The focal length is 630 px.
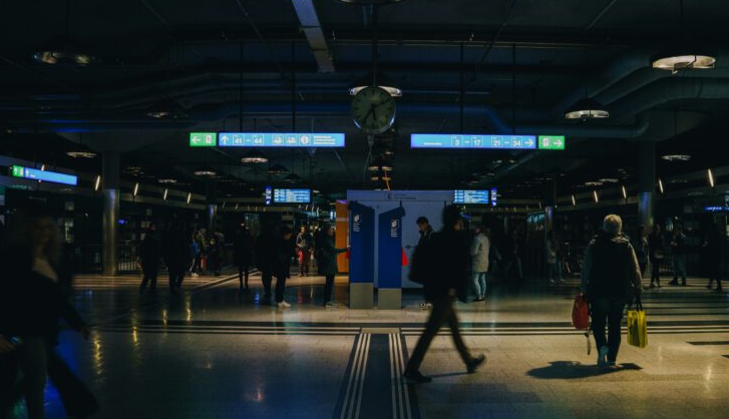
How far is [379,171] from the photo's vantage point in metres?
19.7

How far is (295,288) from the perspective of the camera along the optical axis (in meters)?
17.7

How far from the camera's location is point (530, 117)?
55.4ft

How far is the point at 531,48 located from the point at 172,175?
27.3 metres

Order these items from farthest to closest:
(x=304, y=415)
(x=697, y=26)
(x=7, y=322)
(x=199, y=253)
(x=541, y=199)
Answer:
(x=541, y=199)
(x=199, y=253)
(x=697, y=26)
(x=304, y=415)
(x=7, y=322)

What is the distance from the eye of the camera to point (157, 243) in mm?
16265

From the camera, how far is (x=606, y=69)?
41.5 ft

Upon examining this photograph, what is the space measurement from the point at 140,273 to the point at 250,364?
1891cm

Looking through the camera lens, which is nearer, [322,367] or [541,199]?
[322,367]

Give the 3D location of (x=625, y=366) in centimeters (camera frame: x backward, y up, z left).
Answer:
(-705, -180, -300)

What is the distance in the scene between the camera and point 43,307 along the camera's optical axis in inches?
171

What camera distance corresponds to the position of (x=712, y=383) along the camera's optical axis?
623 centimetres

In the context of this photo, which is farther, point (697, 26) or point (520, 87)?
point (520, 87)

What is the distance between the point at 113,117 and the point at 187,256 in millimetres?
3987

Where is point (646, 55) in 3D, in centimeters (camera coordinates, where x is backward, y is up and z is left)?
(-1144, 285, -521)

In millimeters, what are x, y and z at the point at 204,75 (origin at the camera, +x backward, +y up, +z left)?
(-13717, 2865, 3424)

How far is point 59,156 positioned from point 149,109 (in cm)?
1504

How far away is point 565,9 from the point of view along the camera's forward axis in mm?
10837

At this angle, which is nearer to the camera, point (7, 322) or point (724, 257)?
point (7, 322)

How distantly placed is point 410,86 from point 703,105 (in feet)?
29.8

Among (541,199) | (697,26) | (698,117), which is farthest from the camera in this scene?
(541,199)

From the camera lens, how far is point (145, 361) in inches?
295

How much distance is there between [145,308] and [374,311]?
4.60 metres
